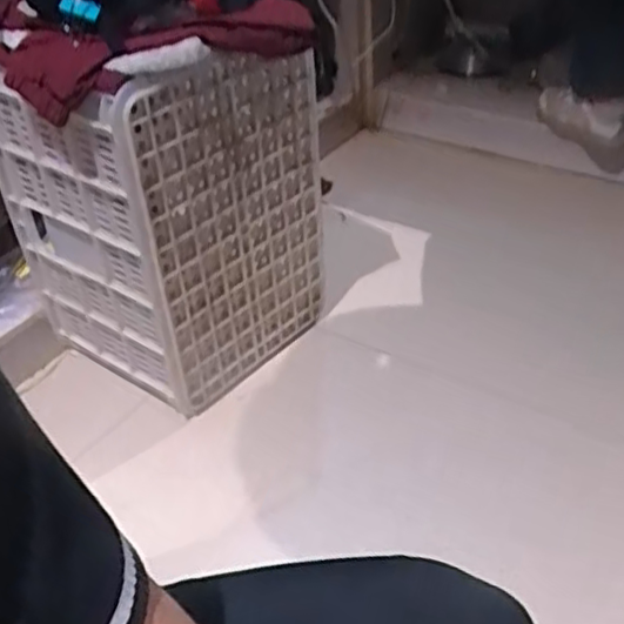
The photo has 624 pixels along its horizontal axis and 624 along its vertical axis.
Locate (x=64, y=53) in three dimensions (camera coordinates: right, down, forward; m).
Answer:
(-0.276, -0.288, 0.896)

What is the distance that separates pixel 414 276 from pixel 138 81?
63.8 centimetres

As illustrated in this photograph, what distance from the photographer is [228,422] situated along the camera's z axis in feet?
3.843

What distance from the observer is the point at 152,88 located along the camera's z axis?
0.894 meters

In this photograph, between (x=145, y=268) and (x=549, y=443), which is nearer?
(x=145, y=268)

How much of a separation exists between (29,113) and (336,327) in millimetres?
606

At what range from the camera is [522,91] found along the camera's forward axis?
166.2cm

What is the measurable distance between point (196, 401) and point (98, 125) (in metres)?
0.440

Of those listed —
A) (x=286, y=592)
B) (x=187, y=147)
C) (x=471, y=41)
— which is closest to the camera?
(x=286, y=592)

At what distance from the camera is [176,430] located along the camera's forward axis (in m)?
1.189

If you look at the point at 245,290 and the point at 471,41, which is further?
the point at 471,41

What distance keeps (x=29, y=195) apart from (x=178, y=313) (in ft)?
0.841

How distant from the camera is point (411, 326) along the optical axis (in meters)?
1.294

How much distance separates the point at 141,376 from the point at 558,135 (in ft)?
3.205

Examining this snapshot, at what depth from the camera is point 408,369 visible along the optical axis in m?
1.271

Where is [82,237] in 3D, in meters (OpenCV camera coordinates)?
(-0.308, -0.099, 1.070)

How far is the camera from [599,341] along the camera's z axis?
5.043ft

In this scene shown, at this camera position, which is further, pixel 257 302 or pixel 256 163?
pixel 257 302

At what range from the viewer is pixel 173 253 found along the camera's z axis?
102.6cm

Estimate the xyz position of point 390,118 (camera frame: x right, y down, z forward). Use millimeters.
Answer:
(198, -484, 1957)

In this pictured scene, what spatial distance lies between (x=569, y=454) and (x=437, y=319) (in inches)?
12.00

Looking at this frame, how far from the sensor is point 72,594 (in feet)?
0.890

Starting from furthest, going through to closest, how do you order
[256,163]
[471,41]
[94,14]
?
1. [471,41]
2. [256,163]
3. [94,14]
